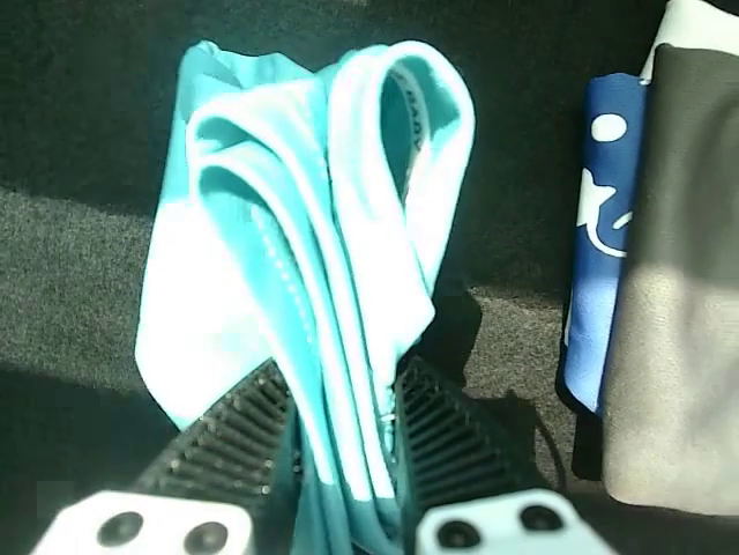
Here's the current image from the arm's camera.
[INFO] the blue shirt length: 0.126 metres.
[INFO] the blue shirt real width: 0.020 metres.
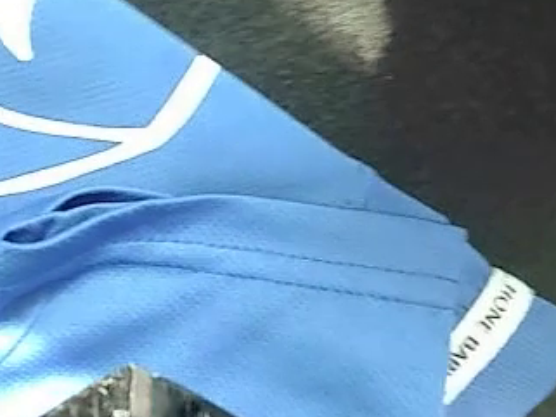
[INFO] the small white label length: 0.032 metres.
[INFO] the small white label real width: 0.012 metres.
